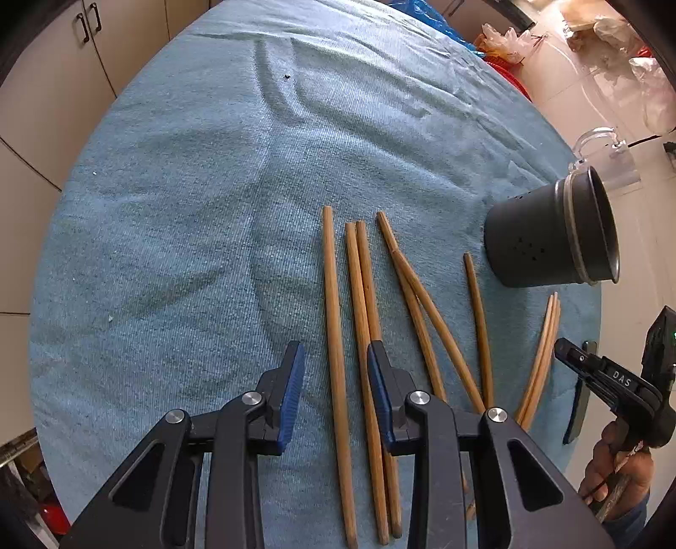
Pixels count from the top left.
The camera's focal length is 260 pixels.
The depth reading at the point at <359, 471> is 0.13 metres.
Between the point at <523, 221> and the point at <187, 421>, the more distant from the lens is the point at <523, 221>.
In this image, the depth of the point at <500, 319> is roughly 0.18 metres.
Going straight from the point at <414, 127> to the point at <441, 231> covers 0.09 metres.
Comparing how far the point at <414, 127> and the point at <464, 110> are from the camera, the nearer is the point at <414, 127>.
